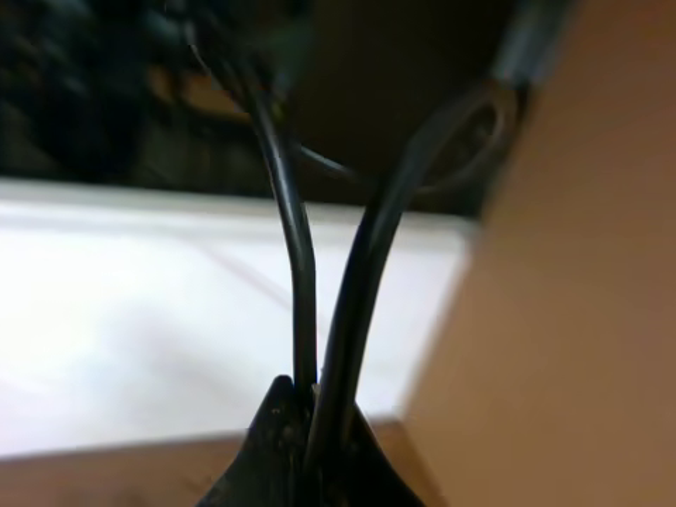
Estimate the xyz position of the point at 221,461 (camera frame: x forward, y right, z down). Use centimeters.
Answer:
(67.5, -17.6, 31.3)

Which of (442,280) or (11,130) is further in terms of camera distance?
(442,280)

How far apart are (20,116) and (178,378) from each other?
373mm

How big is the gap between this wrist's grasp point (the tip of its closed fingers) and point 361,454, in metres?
0.035

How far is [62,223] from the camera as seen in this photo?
45.2 centimetres

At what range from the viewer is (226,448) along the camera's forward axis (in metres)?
0.697

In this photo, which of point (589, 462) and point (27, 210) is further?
point (589, 462)

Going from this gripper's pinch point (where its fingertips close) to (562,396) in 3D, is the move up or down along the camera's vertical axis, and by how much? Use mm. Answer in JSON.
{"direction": "down", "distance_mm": 136}

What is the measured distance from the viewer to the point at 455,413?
0.731m

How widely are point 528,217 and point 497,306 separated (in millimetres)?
129

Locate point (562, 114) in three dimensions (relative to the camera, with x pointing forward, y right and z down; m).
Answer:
(0.566, 0.266, -0.165)

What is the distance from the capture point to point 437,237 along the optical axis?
26.15 inches

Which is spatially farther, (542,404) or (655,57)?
(542,404)

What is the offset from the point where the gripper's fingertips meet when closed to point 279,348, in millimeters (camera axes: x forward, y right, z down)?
(564, -77, 103)

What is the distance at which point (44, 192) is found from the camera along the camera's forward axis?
44.8 cm

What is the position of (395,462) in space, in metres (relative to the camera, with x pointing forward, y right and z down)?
(0.774, 0.093, 0.349)

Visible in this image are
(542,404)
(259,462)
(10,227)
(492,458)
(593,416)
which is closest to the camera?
(259,462)

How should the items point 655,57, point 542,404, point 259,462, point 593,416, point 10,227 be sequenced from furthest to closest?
point 542,404, point 593,416, point 655,57, point 10,227, point 259,462

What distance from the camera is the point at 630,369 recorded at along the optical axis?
0.499 m

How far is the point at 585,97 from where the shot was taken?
21.34 inches

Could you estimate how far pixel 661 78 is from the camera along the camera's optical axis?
0.475 metres

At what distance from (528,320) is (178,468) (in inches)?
20.72

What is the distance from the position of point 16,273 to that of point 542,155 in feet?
2.056

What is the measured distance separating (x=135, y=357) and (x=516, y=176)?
0.550 metres

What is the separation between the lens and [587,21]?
54.0cm

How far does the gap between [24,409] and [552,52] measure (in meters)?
0.790

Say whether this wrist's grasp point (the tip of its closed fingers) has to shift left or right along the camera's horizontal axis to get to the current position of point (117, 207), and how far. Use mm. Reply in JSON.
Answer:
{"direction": "left", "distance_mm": 230}
